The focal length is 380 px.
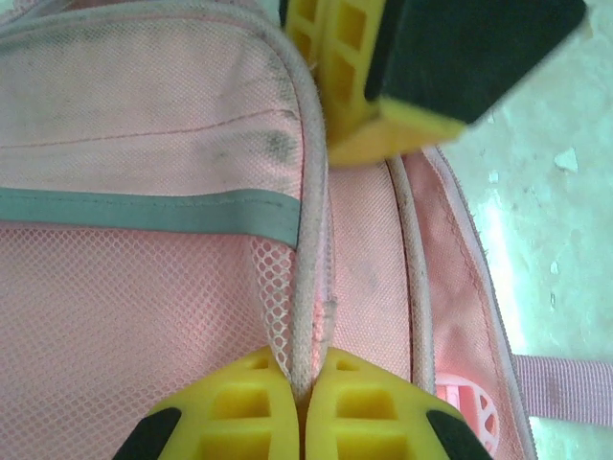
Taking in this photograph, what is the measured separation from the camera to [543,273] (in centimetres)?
18.6

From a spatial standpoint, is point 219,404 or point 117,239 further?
point 117,239

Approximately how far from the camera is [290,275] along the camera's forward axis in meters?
0.08

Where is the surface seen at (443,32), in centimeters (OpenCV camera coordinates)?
(2.8, -3.9, 7.3)

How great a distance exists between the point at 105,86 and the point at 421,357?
0.12 metres

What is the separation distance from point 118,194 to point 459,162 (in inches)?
6.95

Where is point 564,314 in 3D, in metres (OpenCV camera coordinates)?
(0.127, 0.039, 0.178)

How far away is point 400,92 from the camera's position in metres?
0.08

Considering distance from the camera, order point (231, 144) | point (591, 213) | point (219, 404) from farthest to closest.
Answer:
1. point (591, 213)
2. point (231, 144)
3. point (219, 404)

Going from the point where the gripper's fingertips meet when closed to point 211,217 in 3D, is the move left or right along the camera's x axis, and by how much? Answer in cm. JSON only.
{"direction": "left", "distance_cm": 2.3}

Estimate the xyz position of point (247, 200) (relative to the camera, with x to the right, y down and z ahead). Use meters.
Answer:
(-0.012, -0.007, 0.085)

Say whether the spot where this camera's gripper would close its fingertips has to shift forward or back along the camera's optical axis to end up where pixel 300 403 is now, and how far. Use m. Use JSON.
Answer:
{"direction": "back", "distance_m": 0.024}

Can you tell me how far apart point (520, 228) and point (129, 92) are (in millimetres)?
189

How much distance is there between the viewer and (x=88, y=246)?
0.354 ft

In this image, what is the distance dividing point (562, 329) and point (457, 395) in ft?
0.26

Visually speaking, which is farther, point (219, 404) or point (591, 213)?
point (591, 213)

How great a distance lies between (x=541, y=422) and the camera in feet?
0.54

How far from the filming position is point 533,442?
0.460 ft

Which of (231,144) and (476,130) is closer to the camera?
(231,144)

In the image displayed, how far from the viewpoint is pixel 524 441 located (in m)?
0.14

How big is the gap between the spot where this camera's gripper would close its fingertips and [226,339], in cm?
2.1

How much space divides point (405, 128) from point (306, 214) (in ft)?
0.11

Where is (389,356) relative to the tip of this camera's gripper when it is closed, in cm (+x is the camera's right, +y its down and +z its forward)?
(2.4, 0.0, 1.1)

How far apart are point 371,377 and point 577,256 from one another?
0.553ft

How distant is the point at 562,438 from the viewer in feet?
0.53

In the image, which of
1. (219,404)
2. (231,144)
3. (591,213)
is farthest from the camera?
(591,213)

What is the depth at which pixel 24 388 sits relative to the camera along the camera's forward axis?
0.10m
